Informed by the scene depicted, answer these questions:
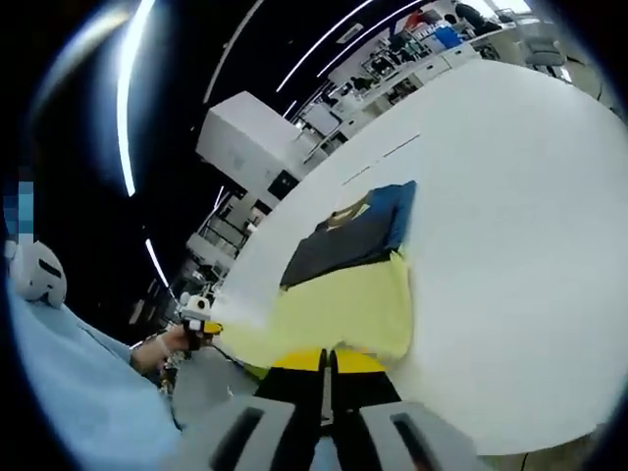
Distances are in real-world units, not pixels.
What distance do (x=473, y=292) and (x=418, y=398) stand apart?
109mm

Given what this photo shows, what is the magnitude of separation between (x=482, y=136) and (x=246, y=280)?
99.5 cm

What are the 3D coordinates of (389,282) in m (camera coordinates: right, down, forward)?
(0.078, 0.038, 0.241)

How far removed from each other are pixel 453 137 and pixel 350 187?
32.5 cm

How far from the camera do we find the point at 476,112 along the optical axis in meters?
0.281

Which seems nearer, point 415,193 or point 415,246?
point 415,246

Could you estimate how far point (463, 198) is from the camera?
8.83 inches

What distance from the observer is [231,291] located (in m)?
1.095

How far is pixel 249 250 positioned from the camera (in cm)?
142.3

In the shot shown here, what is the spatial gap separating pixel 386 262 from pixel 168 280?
664.4cm

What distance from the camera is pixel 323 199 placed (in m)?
0.714

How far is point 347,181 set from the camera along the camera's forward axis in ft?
2.091

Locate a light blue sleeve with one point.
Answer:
[69,383]

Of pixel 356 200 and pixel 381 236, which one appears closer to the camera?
pixel 381 236

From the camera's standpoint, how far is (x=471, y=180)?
0.742ft

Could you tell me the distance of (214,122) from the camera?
232.9 cm

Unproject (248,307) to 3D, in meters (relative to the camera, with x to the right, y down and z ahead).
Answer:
(-0.261, 0.198, 0.665)

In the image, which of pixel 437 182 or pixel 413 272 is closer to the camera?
pixel 413 272
